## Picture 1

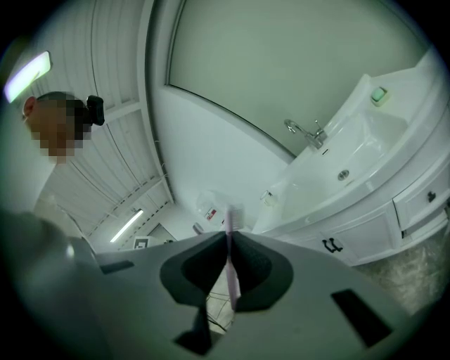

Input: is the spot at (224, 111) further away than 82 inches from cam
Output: no
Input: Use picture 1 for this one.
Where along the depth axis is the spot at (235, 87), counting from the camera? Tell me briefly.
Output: Looks like 28.2 inches.
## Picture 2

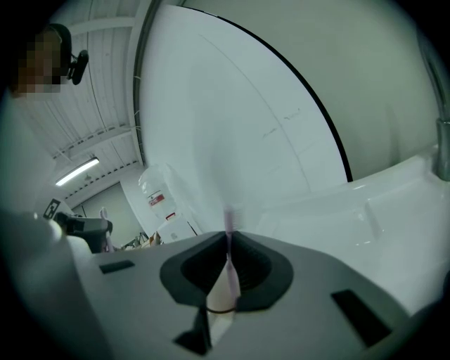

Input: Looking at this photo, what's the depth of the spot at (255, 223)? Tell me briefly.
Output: Maybe 17.4 inches.
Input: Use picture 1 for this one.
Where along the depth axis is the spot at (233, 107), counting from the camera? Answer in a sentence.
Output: It's about 33.4 inches away.
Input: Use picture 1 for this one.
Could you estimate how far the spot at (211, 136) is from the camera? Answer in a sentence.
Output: It's about 38.6 inches away.
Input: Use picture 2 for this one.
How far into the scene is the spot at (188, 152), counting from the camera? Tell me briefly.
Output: Looks like 23.4 inches.
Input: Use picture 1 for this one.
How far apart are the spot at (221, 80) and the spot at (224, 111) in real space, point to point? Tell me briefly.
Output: About 11.1 inches.
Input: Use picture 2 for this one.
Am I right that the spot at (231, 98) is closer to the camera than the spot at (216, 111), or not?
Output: yes
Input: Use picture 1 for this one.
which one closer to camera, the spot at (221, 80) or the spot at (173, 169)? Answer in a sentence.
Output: The spot at (221, 80) is nearer the lens.
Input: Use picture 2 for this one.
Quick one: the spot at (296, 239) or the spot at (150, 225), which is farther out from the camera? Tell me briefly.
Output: Looks like the spot at (150, 225).
